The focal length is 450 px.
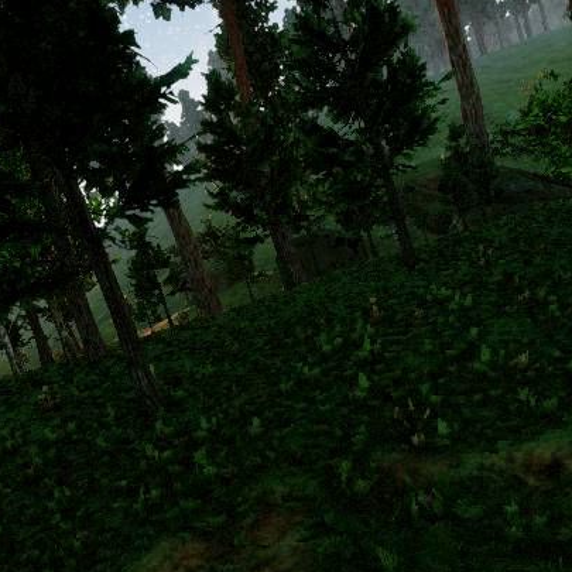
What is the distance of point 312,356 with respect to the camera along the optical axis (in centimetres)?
1109

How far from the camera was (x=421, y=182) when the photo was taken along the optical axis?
44.2 metres

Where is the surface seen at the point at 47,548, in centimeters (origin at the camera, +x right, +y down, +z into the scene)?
(-369, 407, 656)

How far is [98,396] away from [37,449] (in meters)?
3.44

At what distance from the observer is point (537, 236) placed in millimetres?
16533

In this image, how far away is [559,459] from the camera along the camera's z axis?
17.9 ft

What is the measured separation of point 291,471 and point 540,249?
38.8 feet

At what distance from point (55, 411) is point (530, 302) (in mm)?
12996

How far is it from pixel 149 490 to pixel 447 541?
5104mm

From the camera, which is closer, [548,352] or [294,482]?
[294,482]

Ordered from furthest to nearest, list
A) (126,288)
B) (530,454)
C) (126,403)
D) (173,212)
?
(126,288) → (173,212) → (126,403) → (530,454)

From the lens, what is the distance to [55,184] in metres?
10.5

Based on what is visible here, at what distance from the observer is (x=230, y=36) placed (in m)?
33.2

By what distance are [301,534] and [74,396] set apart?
9863 mm

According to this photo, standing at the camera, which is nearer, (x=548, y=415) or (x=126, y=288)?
(x=548, y=415)

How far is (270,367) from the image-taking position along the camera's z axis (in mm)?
11366

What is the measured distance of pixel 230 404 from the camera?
9.95 meters

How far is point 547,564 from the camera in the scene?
12.4ft

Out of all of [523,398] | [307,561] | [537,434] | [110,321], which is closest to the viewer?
[307,561]

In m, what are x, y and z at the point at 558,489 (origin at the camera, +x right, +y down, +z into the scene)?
(3.00, 2.26, 4.83)

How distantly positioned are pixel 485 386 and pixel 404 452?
90.3 inches

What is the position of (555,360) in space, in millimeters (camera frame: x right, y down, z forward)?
(4775, 1363, 7995)
